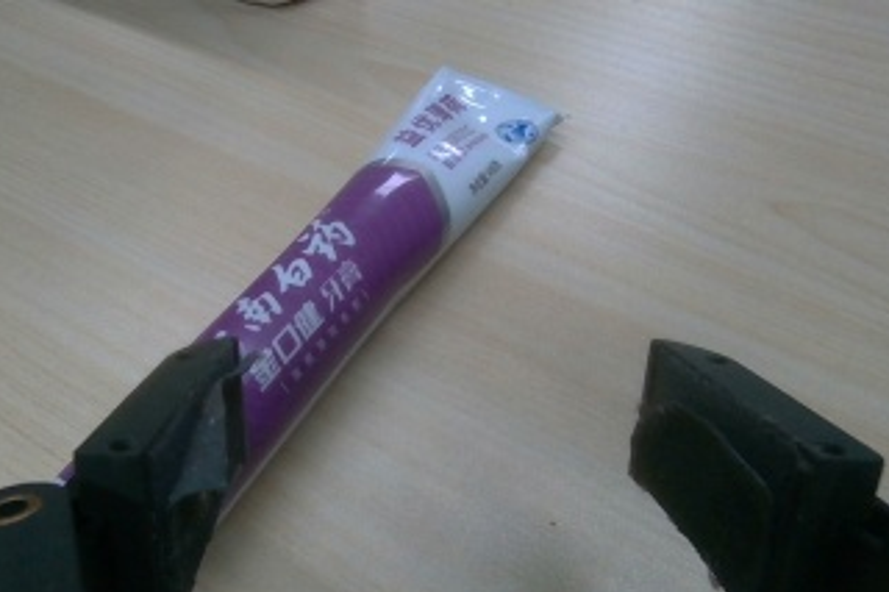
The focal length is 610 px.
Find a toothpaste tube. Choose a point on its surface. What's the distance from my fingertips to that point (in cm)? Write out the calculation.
Where the fingertips would meet: at (432, 368), depth ≈ 11.2 cm
Toothpaste tube: at (465, 137), depth ≈ 17.5 cm
Ahead = object depth − fingertip depth = 17.5 − 11.2 = 6.3 cm
Right of the fingertips ≈ 1.4 cm
Down from the fingertips ≈ -6.3 cm
Distance = √(ahead² + right² + down²) = √(6.3² + 1.4² + (-6.3)²) = 9.0 cm
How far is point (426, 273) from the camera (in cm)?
17.2
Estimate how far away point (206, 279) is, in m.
0.173
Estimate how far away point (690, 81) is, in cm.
21.8
